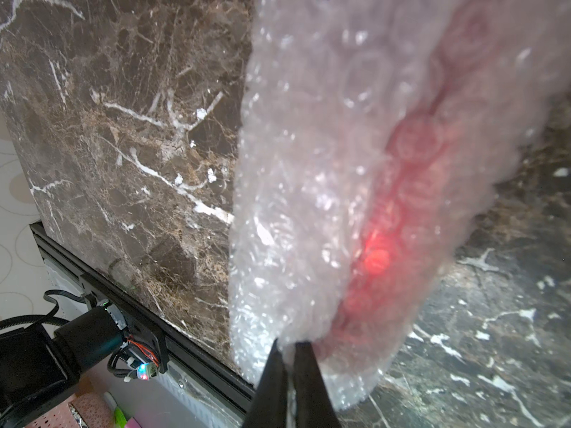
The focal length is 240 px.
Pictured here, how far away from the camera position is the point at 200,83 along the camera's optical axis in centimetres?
15.6

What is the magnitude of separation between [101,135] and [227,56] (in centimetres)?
18.0

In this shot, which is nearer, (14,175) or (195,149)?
(195,149)

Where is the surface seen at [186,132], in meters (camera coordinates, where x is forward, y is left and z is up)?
(0.177, 0.072, 0.056)

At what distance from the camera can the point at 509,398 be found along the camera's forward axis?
0.380 ft

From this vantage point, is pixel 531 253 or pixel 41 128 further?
pixel 41 128

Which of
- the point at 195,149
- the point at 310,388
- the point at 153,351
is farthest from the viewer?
the point at 153,351

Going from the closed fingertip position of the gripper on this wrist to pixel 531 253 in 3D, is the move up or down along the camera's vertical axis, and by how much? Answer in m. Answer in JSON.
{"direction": "up", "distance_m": 0.035}

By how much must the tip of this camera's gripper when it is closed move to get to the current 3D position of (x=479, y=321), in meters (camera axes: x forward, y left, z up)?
(0.017, -0.090, 0.002)

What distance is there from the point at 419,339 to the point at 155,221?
23.6 centimetres

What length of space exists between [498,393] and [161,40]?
274 millimetres

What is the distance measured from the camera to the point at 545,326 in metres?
0.099

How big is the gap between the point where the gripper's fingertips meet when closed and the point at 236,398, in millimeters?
220

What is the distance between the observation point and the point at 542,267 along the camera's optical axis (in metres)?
0.094

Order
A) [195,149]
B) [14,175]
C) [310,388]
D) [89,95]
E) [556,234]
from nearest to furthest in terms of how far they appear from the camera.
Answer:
[310,388]
[556,234]
[195,149]
[89,95]
[14,175]

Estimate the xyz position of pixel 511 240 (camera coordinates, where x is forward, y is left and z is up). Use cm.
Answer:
(9.6, -9.3, -1.0)

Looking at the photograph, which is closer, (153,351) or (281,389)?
(281,389)

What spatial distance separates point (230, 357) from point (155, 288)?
0.385 feet

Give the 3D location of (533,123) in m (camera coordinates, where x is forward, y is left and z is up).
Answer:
(0.083, -0.089, 0.030)

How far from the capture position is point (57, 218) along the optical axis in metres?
0.391

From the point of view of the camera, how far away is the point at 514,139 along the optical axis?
0.087 metres

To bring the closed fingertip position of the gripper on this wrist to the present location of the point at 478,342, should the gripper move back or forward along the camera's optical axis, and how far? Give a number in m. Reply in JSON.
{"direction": "forward", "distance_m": 0.020}

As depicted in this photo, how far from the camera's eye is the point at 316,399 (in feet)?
0.211

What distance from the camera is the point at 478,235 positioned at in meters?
0.102

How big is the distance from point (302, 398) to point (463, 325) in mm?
98

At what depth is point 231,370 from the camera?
0.829 ft

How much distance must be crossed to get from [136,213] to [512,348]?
30.2 cm
